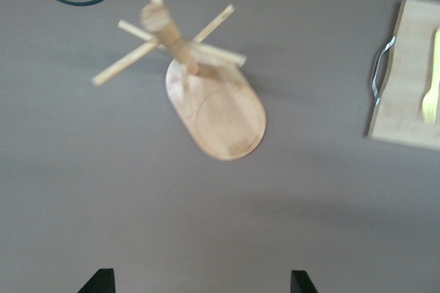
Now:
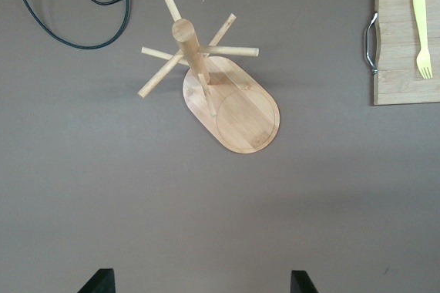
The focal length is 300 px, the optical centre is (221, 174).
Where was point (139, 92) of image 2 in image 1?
[94, 79]
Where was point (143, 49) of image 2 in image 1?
[121, 22]
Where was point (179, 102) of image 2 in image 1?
[160, 87]
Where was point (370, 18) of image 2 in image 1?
[385, 41]
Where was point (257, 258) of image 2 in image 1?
[211, 269]
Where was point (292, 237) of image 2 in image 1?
[251, 255]
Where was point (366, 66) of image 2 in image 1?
[369, 94]
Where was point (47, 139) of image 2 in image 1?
[5, 96]
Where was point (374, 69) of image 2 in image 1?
[376, 98]
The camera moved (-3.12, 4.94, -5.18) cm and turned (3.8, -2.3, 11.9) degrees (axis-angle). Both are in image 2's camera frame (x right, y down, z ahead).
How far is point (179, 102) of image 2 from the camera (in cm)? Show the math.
Same point in image 1: (160, 87)
Lens distortion: small
With the camera's turn undone = (160, 87) rotated by (-3.8, 2.3, -11.9) degrees = (159, 121)
Shift in x = 159 - 179 = -20 px
Pixels from centre = 159 - 221 = -62 px
Depth = (focal length × move right - pixels from centre × move ahead) / shift = (300 × (-3.12) - (-62) × (-5.18)) / (-20) = (-936 - 321.16) / (-20) = -1257.16 / (-20) = 62.9 cm
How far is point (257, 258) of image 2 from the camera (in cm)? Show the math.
Same point in image 1: (211, 269)
Lens distortion: small
With the camera's turn undone = (211, 269) rotated by (-3.8, 2.3, -11.9) degrees = (245, 290)
Shift in y = 290 - 258 = 32 px
Pixels from centre = 290 - 174 = 116 px
Depth = (focal length × move down - pixels from centre × move ahead) / shift = (300 × 4.94 - 116 × (-5.18)) / 32 = (1482 - (-600.88)) / 32 = 2082.88 / 32 = 65.1 cm
